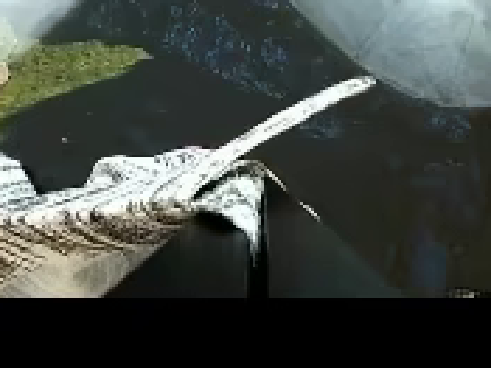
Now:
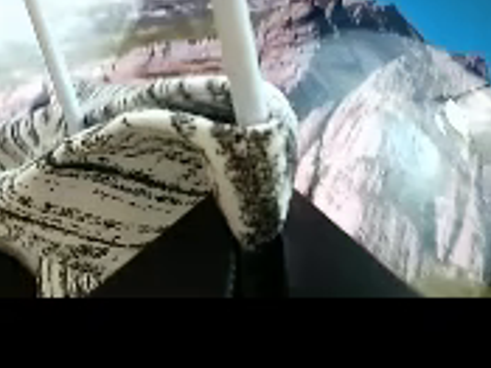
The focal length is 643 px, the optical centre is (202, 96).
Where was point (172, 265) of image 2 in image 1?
on the gripper
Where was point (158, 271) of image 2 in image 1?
on the gripper
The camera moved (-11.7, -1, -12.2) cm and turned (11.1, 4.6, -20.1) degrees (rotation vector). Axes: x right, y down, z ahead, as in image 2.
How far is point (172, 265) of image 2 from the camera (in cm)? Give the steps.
In image 1: it moves with the camera, so can't triangulate
Depth by eye ≈ 11.4 cm
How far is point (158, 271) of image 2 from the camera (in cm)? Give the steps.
In image 1: it moves with the camera, so can't triangulate
Depth by eye ≈ 11.1 cm
